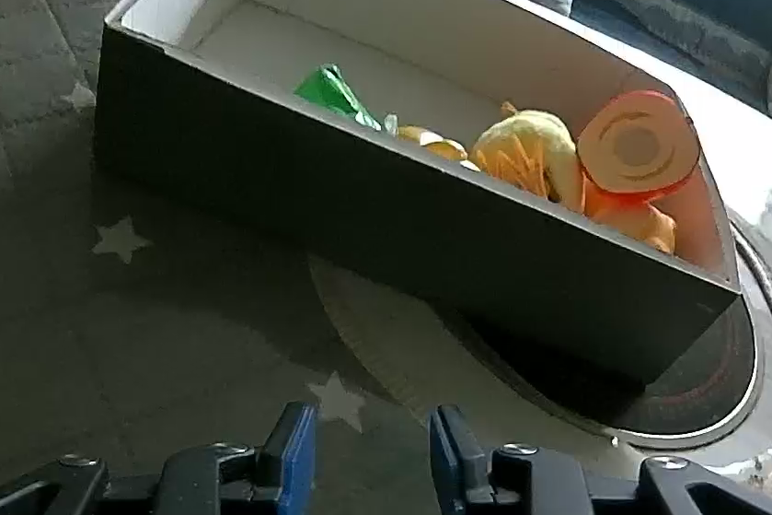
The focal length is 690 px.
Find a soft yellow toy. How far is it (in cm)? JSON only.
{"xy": [529, 149], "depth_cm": 29.6}
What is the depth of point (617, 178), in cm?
29.2
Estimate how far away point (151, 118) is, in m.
0.25
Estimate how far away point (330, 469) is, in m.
0.22
